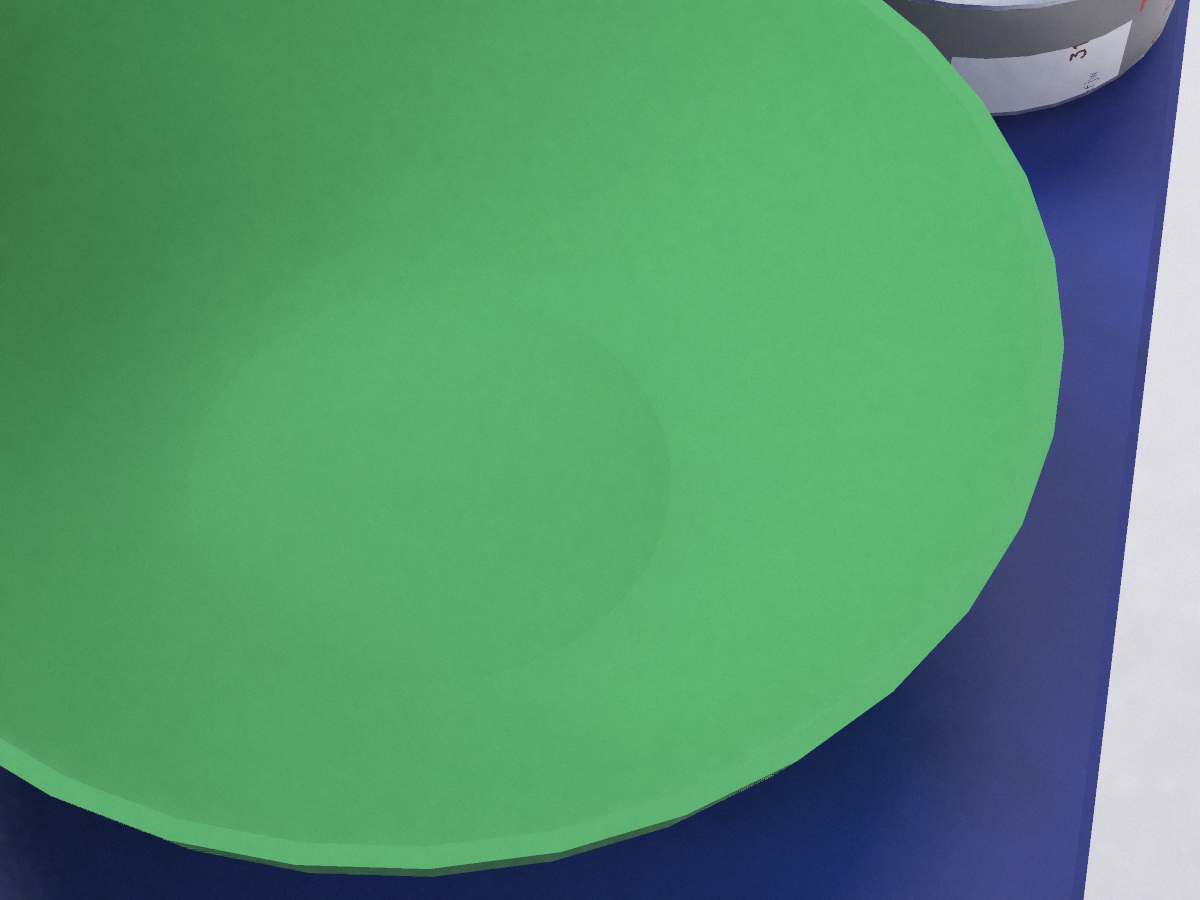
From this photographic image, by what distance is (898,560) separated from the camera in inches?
13.60

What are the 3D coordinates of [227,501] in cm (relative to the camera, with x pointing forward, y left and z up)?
(37.9, 5.9, -0.8)

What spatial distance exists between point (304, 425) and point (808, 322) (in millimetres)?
83

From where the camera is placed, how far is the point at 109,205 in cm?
39.4

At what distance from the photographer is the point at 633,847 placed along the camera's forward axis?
34.9 cm

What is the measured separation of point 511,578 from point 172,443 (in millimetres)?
60

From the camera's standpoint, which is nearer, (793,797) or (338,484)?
(793,797)

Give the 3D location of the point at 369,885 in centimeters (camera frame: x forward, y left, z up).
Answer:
(34.5, 3.3, -6.2)

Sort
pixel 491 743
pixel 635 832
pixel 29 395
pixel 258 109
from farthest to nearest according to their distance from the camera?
pixel 258 109 → pixel 29 395 → pixel 491 743 → pixel 635 832

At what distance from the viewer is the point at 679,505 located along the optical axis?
14.93 inches

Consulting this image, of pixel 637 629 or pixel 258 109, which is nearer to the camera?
pixel 637 629

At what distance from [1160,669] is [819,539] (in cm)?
114.4

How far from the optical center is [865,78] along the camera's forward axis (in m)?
0.38

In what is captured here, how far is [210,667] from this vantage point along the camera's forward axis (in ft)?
1.18

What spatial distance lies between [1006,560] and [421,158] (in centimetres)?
12.0

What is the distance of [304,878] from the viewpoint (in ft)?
1.13

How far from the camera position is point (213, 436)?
38.6cm
